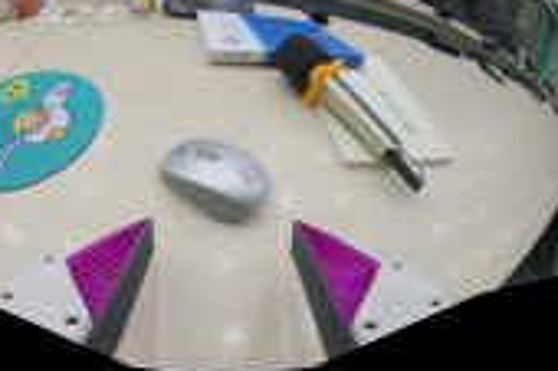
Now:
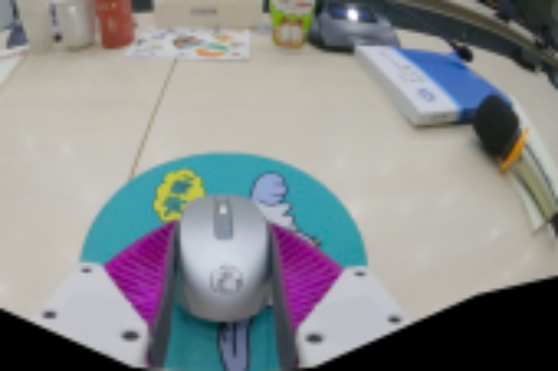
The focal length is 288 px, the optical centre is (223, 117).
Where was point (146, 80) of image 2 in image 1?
[31, 37]
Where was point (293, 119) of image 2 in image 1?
[106, 55]
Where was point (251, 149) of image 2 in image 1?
[67, 70]
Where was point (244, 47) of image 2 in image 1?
[107, 15]
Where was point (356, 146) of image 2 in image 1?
[141, 70]
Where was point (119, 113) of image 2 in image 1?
[6, 54]
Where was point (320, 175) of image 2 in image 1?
[100, 84]
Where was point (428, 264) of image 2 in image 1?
[153, 144]
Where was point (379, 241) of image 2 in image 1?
[117, 122]
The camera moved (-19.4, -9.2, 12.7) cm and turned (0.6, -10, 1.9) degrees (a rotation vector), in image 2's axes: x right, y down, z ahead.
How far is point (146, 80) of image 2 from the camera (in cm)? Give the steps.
Match in image 1: (31, 37)
Lens distortion: too large to triangulate
Depth by eye ≈ 39.9 cm
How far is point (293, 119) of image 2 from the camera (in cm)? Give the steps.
Match in image 1: (106, 55)
Lens distortion: too large to triangulate
Depth by eye ≈ 32.7 cm
